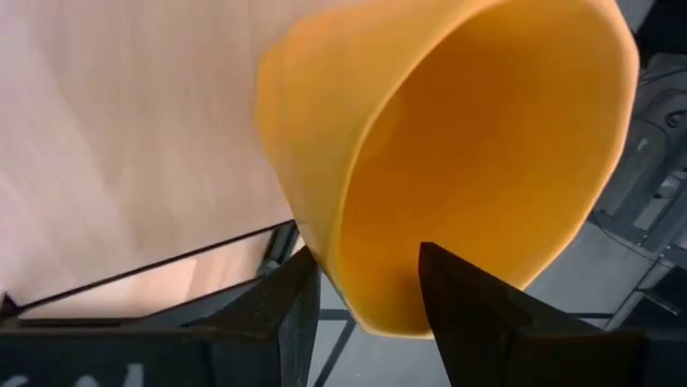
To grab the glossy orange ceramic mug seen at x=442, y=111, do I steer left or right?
right
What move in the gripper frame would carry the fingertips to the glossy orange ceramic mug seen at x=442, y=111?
0.030 m right; 0.038 m up; 0.048 m forward.
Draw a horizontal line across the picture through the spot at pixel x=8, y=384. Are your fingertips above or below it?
Above.
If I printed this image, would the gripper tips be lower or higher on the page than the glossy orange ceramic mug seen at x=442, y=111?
Lower.
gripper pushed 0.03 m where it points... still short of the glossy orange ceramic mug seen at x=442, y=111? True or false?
True.
